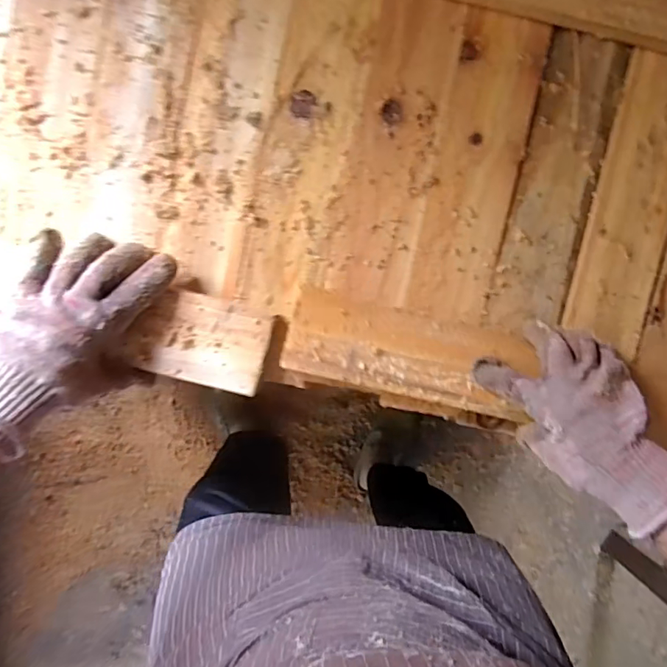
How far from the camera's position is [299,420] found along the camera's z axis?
1159 mm

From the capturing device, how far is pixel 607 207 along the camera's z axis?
0.413 m

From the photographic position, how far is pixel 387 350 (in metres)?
0.421

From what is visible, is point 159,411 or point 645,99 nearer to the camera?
point 645,99

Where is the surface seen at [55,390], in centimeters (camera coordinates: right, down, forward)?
(-19.2, 3.9, 38.6)

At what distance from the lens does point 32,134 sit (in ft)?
1.468

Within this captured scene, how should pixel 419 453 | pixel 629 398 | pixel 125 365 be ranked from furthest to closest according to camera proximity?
pixel 419 453, pixel 125 365, pixel 629 398

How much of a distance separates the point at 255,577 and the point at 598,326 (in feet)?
1.340

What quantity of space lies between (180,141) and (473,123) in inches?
9.82

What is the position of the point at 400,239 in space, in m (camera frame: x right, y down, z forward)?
(0.063, -0.083, 0.431)

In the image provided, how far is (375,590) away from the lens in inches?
16.53

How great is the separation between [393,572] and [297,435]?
0.694 m

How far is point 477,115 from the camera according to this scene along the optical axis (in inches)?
16.26

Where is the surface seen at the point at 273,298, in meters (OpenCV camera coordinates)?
(-0.047, -0.032, 0.444)

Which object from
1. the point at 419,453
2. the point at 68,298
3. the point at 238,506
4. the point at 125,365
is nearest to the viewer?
the point at 68,298

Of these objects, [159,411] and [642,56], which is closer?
[642,56]

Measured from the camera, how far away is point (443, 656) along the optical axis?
286 millimetres

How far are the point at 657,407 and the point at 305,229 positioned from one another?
35.8 cm

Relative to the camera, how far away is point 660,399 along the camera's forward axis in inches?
16.83

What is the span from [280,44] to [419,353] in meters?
0.284

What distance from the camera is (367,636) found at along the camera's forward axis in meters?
0.361

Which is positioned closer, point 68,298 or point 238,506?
point 68,298

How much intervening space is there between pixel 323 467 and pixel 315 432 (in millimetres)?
82
